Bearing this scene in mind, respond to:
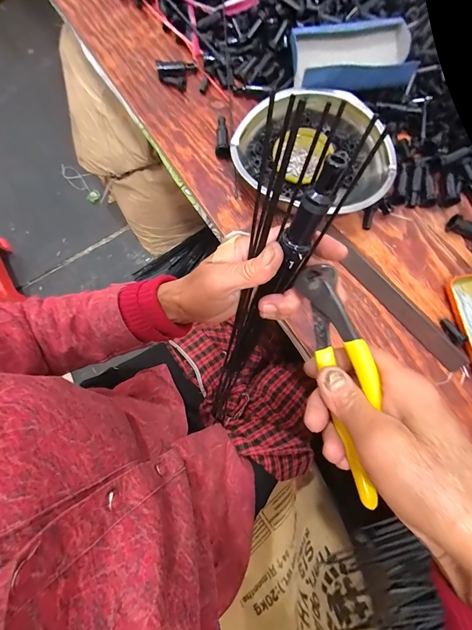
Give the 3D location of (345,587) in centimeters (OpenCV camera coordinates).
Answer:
(17.7, 44.2, 48.2)

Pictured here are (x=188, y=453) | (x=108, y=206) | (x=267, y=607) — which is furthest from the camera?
(x=108, y=206)

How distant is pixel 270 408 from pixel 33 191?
62.66 inches

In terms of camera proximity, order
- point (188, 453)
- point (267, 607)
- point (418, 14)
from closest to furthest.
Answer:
point (188, 453) → point (418, 14) → point (267, 607)

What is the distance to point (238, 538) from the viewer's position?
0.44 m

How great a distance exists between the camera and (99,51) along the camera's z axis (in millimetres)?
521

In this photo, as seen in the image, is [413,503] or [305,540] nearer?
[413,503]

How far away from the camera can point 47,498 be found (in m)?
0.17

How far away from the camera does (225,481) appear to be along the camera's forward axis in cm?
46.3

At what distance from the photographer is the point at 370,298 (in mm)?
427

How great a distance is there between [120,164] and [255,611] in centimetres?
122.9

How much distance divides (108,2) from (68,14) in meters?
0.08

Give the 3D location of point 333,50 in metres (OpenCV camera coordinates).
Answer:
(0.149, -0.406, 0.457)

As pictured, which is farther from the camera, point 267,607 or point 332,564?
point 267,607

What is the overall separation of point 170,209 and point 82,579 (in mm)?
1005

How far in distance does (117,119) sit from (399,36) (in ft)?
2.23

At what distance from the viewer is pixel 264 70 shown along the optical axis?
502 millimetres

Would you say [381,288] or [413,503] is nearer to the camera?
[413,503]

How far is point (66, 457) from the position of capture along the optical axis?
0.643 ft

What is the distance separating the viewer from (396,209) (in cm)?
45.4

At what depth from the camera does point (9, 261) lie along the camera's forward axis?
50.51 inches

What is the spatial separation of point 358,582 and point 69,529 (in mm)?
527

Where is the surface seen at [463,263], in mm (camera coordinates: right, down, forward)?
(336, -76, 441)
